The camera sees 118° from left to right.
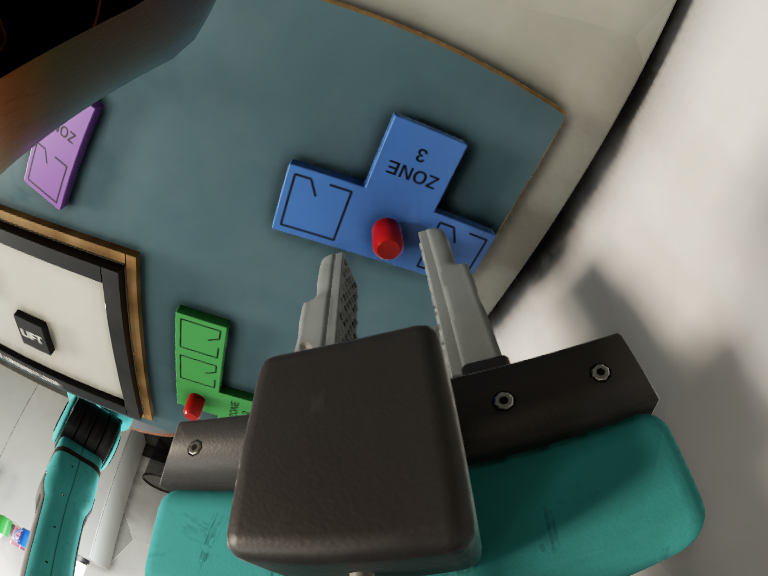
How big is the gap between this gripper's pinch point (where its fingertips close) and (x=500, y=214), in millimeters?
69

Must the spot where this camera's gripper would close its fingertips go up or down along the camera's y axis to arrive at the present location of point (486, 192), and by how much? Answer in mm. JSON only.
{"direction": "up", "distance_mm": 36}

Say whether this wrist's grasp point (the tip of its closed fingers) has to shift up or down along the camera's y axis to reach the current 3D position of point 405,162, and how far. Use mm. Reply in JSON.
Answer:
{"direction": "up", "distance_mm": 43}

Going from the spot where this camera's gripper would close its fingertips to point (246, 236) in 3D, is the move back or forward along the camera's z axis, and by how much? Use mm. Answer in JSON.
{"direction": "forward", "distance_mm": 26}

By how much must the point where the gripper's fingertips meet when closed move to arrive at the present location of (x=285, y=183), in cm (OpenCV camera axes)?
(-4.6, -3.6, 0.2)

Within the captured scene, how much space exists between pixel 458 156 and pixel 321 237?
0.076 metres

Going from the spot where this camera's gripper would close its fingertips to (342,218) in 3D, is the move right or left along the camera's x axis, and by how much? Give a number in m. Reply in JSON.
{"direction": "left", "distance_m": 0.021}

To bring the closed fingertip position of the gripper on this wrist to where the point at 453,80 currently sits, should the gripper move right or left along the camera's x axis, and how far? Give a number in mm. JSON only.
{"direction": "right", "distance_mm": 29}

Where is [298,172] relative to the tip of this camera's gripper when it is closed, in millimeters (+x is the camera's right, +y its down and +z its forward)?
(-39, -40, -1)

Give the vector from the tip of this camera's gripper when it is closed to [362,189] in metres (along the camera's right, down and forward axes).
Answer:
(-0.011, -0.033, 0.006)

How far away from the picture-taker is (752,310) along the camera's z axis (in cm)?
8.6

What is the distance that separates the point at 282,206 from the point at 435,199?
2.83 inches

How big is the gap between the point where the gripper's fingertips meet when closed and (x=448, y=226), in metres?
0.040

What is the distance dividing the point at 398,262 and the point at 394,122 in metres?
0.071

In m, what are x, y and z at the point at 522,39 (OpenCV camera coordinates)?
(0.065, -0.117, 0.139)

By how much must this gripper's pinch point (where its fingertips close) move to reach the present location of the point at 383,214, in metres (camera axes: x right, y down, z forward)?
(-0.001, -0.023, 0.014)

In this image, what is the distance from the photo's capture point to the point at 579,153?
0.572 ft

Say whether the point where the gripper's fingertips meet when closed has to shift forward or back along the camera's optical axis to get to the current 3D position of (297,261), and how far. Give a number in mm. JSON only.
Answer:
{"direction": "forward", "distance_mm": 37}

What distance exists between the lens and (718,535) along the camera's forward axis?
6.8 cm

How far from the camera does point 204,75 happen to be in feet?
0.437
